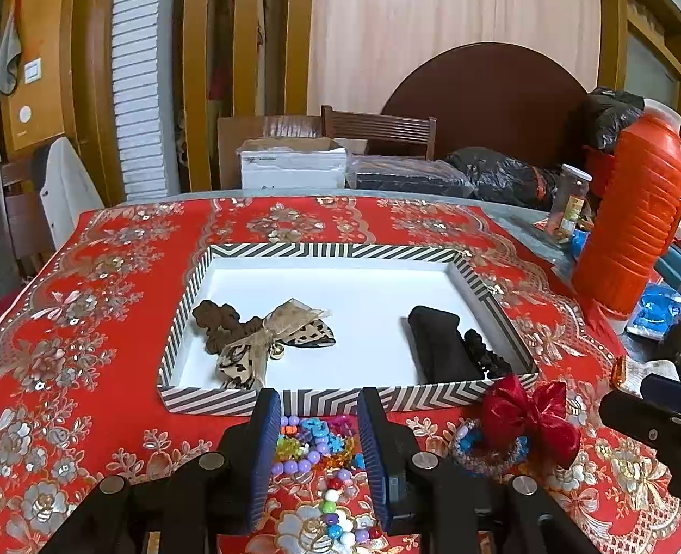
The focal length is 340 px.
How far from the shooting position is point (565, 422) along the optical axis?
224 millimetres

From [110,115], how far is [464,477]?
134.4cm

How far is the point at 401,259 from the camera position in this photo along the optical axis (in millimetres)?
438

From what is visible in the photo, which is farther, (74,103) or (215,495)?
(74,103)

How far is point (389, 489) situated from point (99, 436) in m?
0.26

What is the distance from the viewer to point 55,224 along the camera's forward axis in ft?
2.78

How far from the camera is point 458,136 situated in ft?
3.92

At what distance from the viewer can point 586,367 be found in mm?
316

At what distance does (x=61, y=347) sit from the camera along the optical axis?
0.887 ft

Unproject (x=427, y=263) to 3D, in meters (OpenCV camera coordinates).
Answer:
(0.118, -0.019, 0.446)

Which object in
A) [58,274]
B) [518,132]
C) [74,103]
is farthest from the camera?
[518,132]

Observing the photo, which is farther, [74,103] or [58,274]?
[74,103]

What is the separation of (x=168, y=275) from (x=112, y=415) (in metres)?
0.22

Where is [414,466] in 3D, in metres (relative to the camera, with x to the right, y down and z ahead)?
(0.019, 0.046, 0.072)

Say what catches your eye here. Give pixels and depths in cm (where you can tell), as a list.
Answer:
- red bow (530, 414): 22.6 cm
- leopard bow (277, 335): 29.1 cm
- black hair tie (445, 346)
- striped box (298, 401): 23.0 cm
- orange thermos (630, 218)
- blue bracelet (483, 450)

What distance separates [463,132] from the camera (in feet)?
3.90

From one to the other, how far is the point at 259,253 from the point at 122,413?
250mm

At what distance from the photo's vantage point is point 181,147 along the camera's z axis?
1.17 meters
